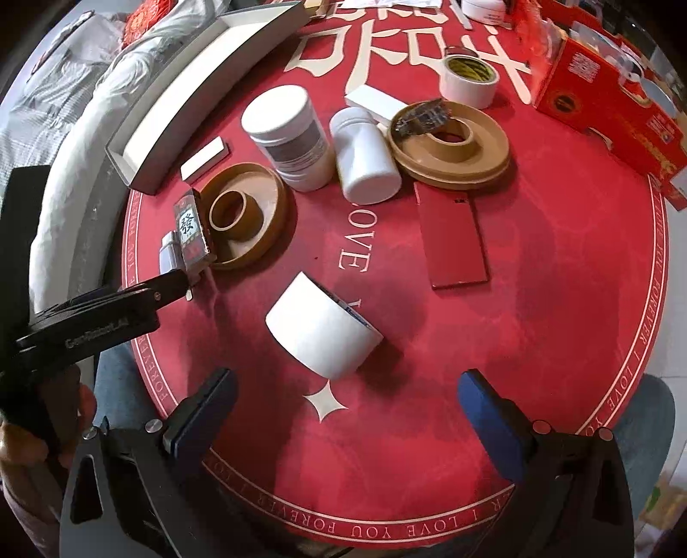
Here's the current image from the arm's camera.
more distant: pixel (467, 333) or pixel (136, 207): pixel (136, 207)
straight-line distance pixel (475, 462) to pixel (136, 207): 39.4 cm
pixel (457, 451) distance from viewpoint: 13.3 cm
distance camera to pixel (439, 392): 14.1 cm
pixel (210, 131) z distance from camera: 21.0 cm
pixel (475, 462) depth from viewpoint: 12.9 cm
